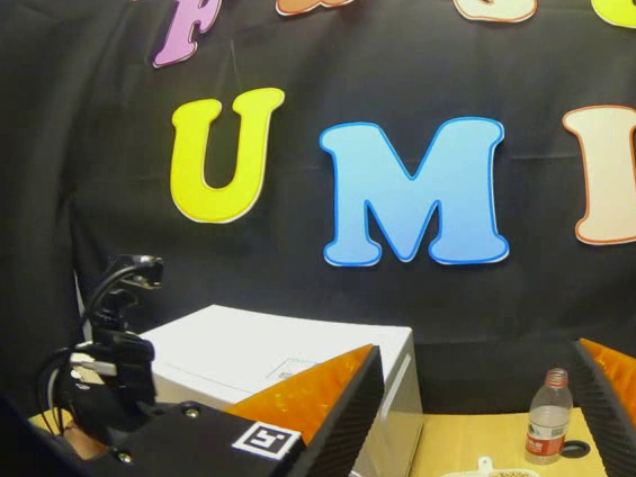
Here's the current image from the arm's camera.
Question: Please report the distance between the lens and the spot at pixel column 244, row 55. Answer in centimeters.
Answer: 72.3 centimeters

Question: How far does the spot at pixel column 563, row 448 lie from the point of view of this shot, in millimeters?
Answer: 393 millimeters

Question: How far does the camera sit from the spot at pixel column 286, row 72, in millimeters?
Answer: 686 millimeters

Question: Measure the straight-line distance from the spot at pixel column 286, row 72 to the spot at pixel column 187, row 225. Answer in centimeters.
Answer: 42.7 centimeters

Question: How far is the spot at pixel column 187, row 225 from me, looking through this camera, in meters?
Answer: 0.791 meters

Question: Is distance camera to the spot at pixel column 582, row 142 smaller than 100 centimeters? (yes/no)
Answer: yes

